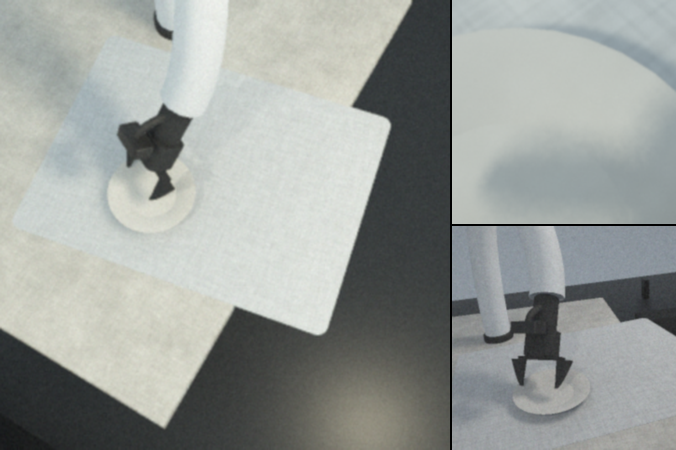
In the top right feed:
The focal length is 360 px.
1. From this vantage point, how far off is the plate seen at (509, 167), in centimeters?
12.7 cm.
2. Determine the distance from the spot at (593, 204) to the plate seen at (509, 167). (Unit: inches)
1.2 in.
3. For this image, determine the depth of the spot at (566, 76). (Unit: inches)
5.0 in.
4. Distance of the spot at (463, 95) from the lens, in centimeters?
13.1 cm.
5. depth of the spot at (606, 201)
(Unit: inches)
4.7 in.
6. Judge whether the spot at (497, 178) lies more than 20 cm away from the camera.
No.
